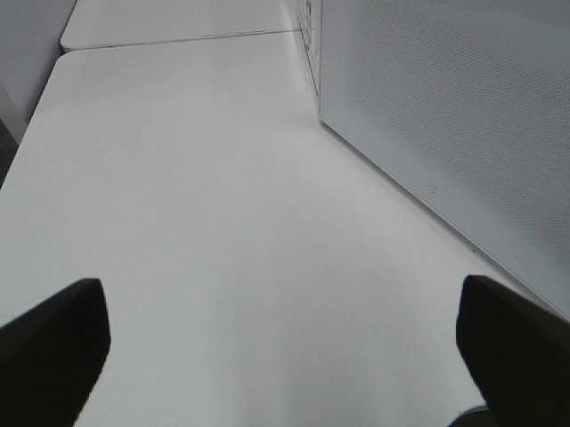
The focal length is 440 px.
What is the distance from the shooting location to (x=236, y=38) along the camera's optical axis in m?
0.729

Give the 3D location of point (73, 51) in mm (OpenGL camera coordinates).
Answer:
(-345, 236, -730)

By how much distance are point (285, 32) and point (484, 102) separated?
0.459m

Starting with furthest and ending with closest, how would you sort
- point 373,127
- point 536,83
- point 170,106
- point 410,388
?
point 170,106, point 373,127, point 410,388, point 536,83

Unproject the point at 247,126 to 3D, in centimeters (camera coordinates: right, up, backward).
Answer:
(-4.7, 8.8, -57.2)

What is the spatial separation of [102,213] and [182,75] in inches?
10.74

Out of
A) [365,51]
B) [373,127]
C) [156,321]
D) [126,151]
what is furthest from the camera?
[126,151]

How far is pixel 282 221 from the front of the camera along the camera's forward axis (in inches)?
18.20

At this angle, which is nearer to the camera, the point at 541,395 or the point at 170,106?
the point at 541,395

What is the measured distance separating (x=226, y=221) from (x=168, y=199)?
7.6 centimetres

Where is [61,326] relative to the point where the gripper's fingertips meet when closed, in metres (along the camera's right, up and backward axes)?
(-0.048, 0.003, 0.024)

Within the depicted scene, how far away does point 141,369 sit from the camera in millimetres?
363

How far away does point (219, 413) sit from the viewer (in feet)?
1.106

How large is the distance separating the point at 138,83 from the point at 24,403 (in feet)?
2.058

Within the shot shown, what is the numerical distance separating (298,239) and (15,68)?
465mm

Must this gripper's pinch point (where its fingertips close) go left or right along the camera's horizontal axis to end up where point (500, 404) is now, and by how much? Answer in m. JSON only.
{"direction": "right", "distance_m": 0.050}

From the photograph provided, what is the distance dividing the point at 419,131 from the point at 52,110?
0.492 metres

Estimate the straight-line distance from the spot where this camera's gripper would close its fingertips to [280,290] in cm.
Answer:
29.2

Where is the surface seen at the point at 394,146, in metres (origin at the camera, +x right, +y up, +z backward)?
(0.118, 0.051, -0.465)

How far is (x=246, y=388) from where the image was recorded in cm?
34.9

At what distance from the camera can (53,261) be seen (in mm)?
440

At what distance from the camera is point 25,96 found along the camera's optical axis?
2.039 feet

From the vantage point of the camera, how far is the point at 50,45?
71.7 cm

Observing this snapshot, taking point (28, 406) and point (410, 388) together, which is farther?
point (410, 388)

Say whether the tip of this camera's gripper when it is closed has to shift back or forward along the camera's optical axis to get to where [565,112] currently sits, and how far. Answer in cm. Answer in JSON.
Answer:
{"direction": "forward", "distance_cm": 17.7}

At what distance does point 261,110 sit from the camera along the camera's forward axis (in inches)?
23.39

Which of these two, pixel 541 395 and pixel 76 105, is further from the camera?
pixel 76 105
